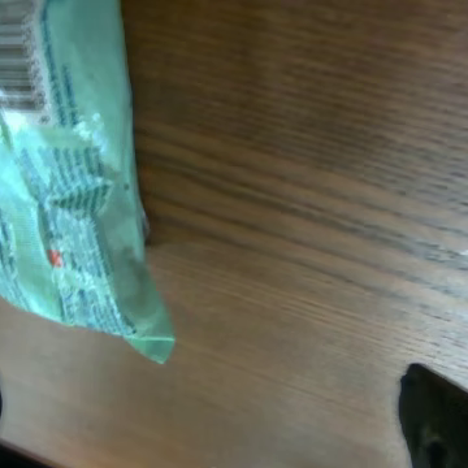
forward reach from the jaw tips to the green packet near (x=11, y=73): 0.028 meters
sideways and up-down TCP shift to the green packet: left 0.041 meters and up 0.065 meters
